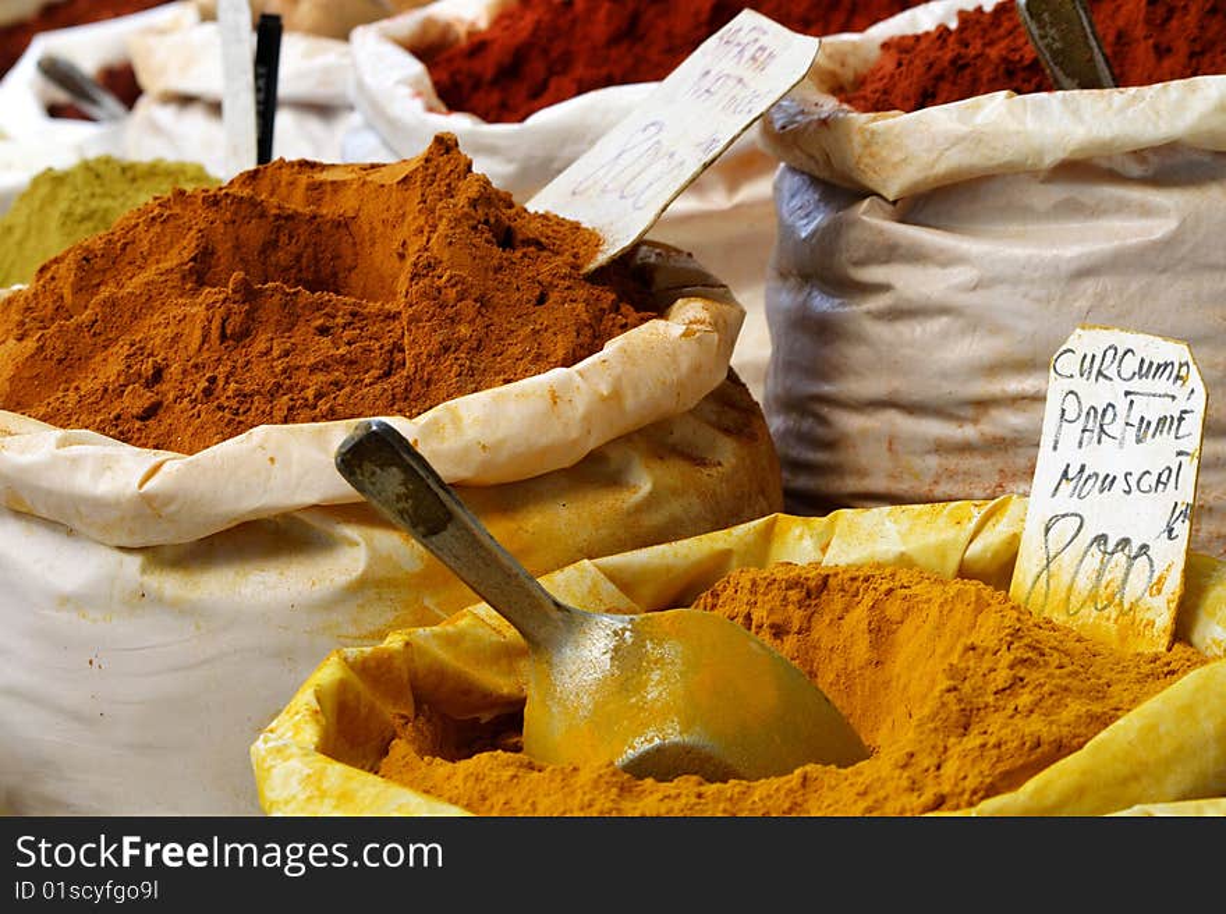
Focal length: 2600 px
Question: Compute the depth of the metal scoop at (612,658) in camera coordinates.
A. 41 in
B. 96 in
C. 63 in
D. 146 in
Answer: A

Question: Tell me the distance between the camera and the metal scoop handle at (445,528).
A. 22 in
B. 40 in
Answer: B

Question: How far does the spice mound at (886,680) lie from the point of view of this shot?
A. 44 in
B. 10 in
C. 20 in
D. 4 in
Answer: A

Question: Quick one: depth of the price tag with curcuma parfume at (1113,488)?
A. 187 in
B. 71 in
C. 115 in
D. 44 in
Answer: D

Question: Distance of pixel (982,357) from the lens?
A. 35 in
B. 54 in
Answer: B

